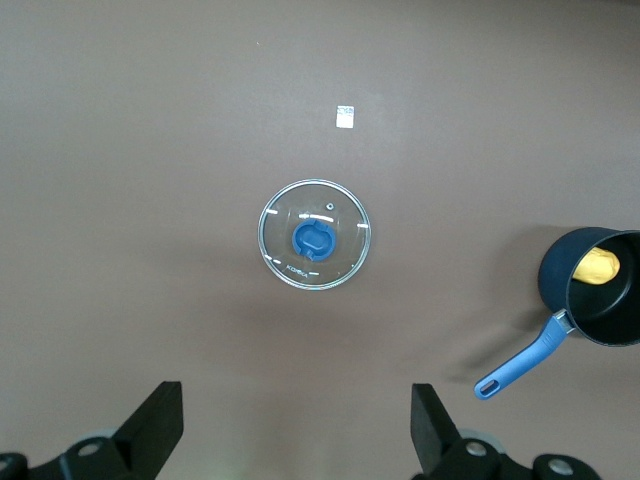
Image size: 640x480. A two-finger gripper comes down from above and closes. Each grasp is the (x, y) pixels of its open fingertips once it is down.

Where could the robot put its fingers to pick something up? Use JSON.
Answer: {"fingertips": [[287, 236], [341, 237]]}

